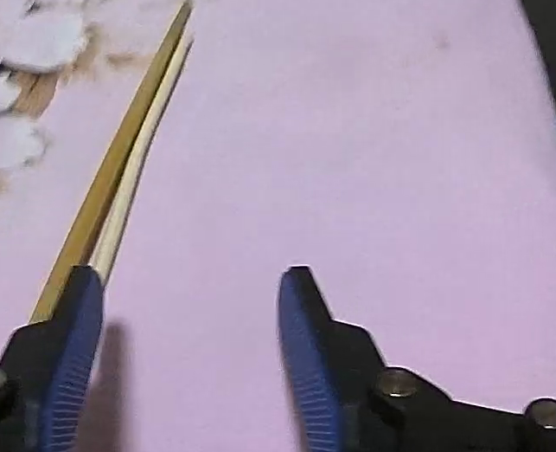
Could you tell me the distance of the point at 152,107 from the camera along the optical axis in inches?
7.84

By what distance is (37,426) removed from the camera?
7.1 centimetres

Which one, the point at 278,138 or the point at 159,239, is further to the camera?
the point at 278,138

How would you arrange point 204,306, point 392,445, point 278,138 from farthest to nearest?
point 278,138
point 204,306
point 392,445

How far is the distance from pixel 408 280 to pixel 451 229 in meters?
0.028

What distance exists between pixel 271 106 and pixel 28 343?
144 mm

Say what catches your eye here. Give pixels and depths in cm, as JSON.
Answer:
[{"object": "pink flowered tablecloth", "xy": [362, 86], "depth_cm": 22.3}]

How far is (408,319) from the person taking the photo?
0.154 meters

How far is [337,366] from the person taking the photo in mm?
92

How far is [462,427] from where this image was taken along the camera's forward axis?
76 mm

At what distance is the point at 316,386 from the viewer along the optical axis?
0.095m

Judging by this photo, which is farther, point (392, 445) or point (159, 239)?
point (159, 239)

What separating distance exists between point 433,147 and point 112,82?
5.28 inches

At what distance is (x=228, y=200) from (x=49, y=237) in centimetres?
5.9

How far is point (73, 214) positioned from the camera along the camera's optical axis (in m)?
0.166

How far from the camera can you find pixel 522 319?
156 millimetres

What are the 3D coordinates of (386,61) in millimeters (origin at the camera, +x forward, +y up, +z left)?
(237, 75, -52)

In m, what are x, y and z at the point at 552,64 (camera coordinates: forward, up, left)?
(1.039, 0.326, -0.627)
